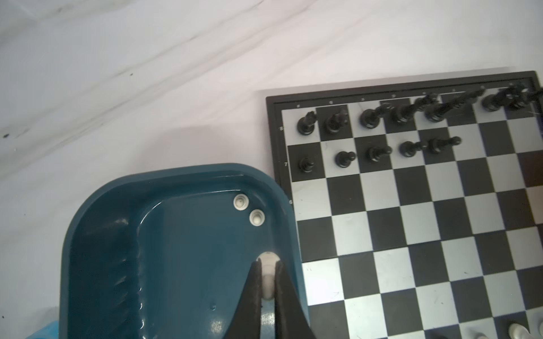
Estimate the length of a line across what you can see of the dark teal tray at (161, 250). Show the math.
Real size ~ 16.4 cm
Edge pixels: (62, 262), (298, 245)
Apparent size = sqrt((298 - 62)**2 + (262 - 245)**2) = 237 px
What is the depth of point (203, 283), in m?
0.191
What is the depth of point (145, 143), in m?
0.210
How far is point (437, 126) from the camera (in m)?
0.207
